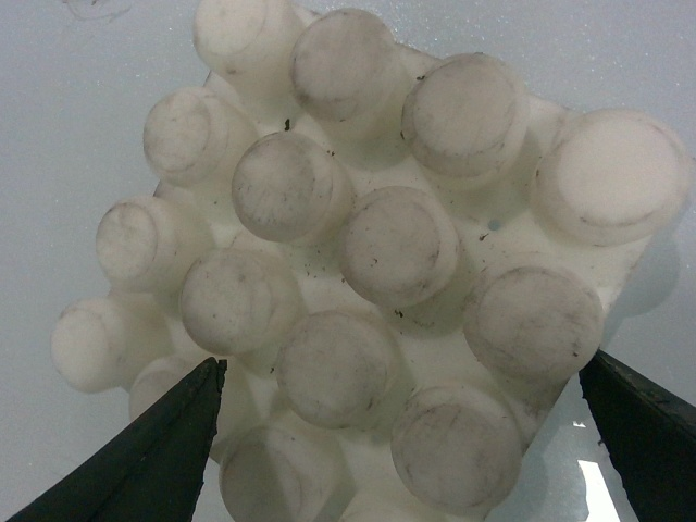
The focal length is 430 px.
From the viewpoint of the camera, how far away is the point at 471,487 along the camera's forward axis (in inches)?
3.14

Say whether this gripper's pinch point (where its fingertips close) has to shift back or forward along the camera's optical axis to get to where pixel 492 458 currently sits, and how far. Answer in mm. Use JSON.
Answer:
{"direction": "back", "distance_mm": 21}

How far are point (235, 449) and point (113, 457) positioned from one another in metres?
0.034

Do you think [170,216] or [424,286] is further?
[170,216]

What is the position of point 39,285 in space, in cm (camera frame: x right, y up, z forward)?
(-12.3, -0.8, 17.1)

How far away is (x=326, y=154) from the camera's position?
9.6cm

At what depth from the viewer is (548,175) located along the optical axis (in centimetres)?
8.1

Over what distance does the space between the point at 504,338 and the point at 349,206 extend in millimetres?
46

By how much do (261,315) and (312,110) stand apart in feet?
0.154

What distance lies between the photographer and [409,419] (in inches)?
3.39

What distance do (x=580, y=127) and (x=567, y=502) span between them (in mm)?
94

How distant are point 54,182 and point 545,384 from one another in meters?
0.182

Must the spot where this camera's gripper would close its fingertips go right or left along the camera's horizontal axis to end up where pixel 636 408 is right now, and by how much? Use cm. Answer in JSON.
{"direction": "right", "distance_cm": 4.6}

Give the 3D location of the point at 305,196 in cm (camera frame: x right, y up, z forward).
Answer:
(-0.9, 1.5, 9.3)

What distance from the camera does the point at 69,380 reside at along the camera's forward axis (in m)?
0.115

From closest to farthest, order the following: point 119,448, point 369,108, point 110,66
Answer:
point 119,448, point 369,108, point 110,66

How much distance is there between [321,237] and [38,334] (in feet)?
0.468

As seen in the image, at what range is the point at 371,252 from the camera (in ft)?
0.292

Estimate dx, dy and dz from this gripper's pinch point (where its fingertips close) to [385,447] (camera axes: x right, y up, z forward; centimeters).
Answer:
(0.1, -2.0, 0.1)

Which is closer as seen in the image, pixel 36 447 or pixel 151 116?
pixel 151 116

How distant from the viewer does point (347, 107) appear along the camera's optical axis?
9.1 cm

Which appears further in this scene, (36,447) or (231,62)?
(36,447)

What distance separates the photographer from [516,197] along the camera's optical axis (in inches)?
3.66

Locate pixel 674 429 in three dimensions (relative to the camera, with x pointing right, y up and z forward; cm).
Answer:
(5.5, -2.8, 7.3)

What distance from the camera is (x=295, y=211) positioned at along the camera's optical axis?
3.67 inches

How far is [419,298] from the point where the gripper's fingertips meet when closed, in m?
0.021

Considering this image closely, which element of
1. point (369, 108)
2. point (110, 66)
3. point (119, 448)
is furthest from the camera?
point (110, 66)
